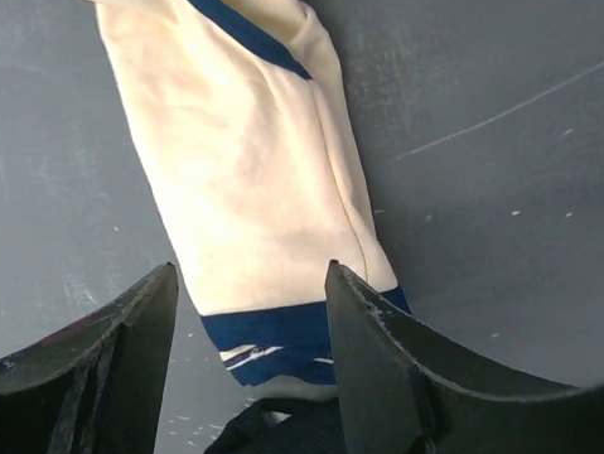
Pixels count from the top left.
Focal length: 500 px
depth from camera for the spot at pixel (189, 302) 22.5 centimetres
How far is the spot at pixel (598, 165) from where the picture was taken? 17.0 centimetres
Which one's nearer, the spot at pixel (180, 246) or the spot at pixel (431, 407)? The spot at pixel (431, 407)
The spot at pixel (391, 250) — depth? 19.5 centimetres
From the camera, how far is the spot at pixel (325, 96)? 17.2 centimetres
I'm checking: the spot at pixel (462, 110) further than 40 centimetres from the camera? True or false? False
